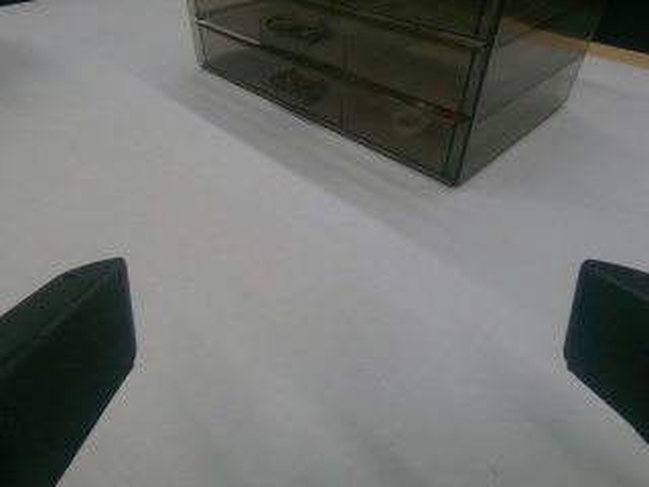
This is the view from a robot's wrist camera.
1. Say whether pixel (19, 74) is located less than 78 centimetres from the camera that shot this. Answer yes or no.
Yes.
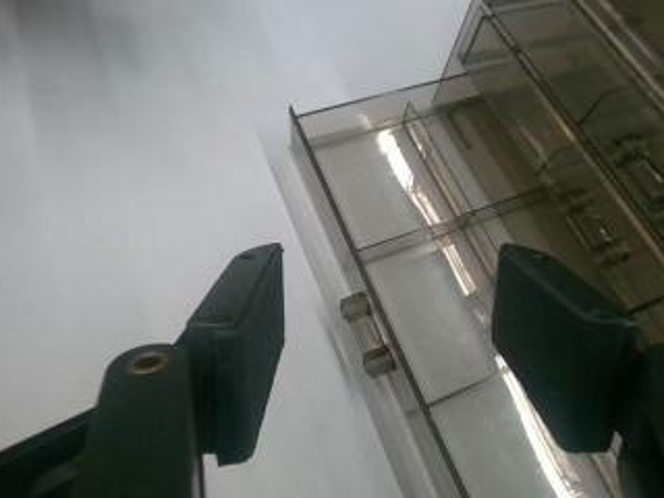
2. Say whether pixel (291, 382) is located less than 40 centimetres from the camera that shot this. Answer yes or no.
Yes.
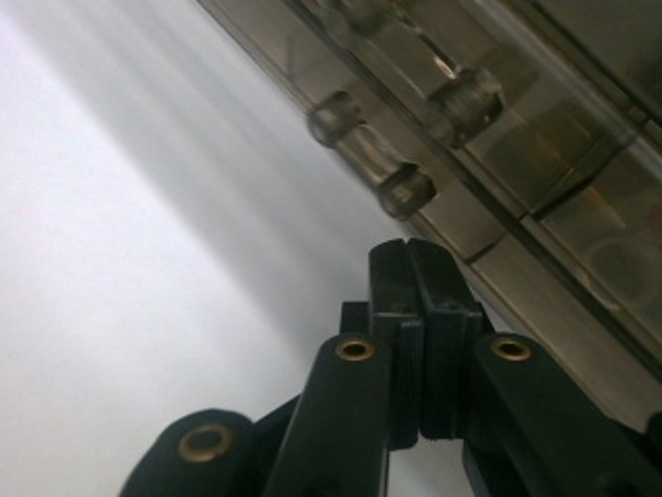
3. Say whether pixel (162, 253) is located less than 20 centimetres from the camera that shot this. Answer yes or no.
Yes.
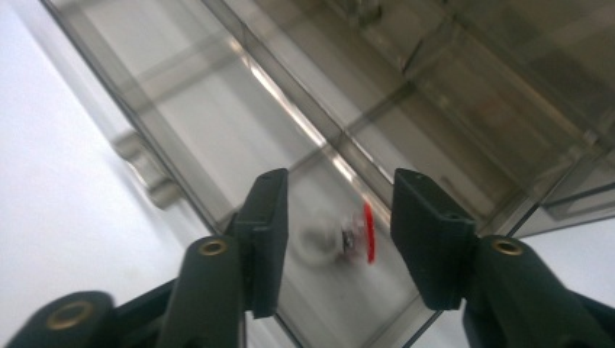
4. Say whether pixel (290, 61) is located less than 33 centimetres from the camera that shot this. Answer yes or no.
Yes.
